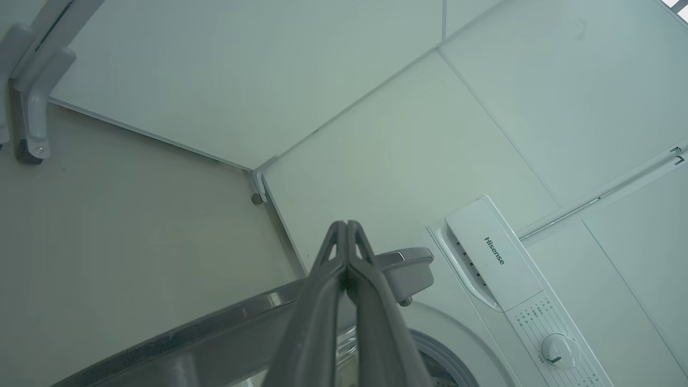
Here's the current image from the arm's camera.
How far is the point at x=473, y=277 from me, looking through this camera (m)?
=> About 0.492 m.
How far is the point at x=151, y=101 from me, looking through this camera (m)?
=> About 0.851 m.
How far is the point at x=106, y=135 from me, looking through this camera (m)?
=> About 0.886 m.
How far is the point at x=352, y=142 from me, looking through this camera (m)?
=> About 1.297 m.
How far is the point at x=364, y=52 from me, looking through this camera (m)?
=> About 1.039 m.
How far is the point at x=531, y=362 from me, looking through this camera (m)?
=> About 0.442 m.
